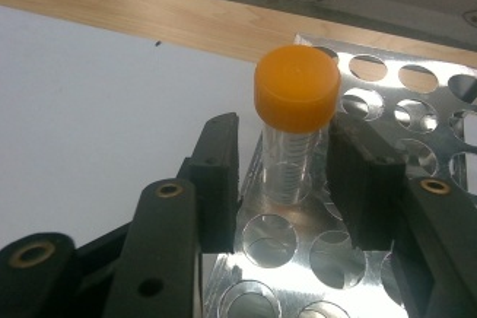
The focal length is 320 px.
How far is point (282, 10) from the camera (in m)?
1.436
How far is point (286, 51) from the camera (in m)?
0.078
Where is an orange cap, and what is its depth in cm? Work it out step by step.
Position in the image: (296, 73)
Edge pixels: (254, 88), (337, 88)
Size in the image = 337 - 254 = 83 px
Actual size: about 2.0 cm
Distance from the camera = focal length * actual size / size in the image = 320 * 2.0 / 83 = 7.7 cm
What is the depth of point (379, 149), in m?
0.076
